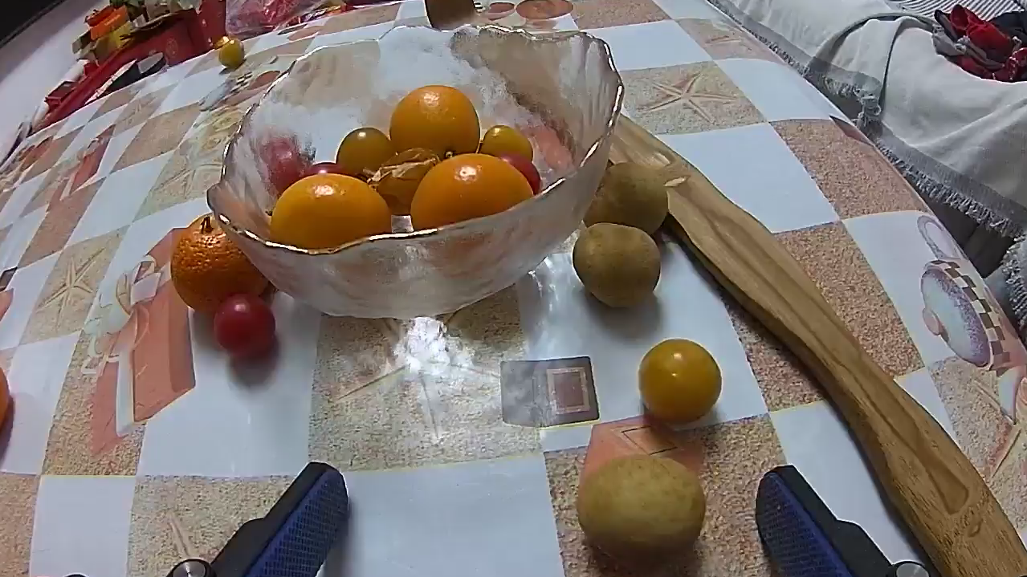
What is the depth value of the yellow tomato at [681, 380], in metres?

0.112 metres or so.

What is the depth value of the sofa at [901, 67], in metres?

0.607 metres or so.

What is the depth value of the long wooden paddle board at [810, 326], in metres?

0.129 metres or so.

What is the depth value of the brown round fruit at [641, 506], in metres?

0.092 metres or so.

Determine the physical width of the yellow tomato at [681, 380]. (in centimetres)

The yellow tomato at [681, 380]: about 2.0 centimetres.

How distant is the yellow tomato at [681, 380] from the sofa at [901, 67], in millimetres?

That's roughly 887 millimetres.

